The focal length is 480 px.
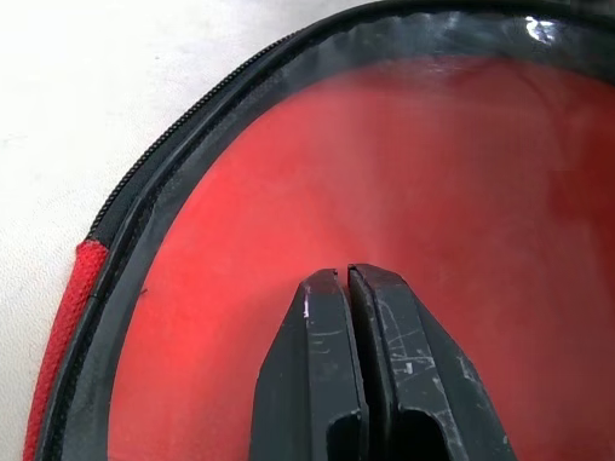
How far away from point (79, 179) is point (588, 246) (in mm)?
131

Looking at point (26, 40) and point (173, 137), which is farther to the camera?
point (26, 40)

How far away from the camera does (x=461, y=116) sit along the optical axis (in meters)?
0.134

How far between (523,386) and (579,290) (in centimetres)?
3.0

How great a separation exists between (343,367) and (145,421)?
4.3 cm

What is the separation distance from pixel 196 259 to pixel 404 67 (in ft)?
0.270

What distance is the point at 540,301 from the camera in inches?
4.47

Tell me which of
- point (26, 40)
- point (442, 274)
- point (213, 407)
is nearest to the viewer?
point (213, 407)

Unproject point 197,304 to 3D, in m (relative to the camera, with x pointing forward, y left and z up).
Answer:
(0.099, 0.023, -0.015)

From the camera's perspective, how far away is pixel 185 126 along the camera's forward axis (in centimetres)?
11.6

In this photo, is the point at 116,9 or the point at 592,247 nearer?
the point at 592,247

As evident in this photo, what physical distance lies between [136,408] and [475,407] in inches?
2.34

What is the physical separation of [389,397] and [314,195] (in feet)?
0.213

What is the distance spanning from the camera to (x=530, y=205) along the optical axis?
4.87 inches

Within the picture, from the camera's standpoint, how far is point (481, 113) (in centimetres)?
13.6

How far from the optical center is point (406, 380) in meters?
0.064

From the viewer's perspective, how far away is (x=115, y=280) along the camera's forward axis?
0.096 m

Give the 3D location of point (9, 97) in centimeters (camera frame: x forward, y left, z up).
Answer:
(13.7, 8.8, 3.9)

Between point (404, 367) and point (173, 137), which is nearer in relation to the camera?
point (404, 367)

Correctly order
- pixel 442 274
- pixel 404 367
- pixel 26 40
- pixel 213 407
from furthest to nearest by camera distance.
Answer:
pixel 26 40
pixel 442 274
pixel 213 407
pixel 404 367

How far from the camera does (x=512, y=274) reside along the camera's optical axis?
0.116 metres

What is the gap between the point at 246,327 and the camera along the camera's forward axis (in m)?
0.098

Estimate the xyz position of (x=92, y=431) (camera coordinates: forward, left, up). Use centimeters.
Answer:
(8.2, 3.8, -3.5)
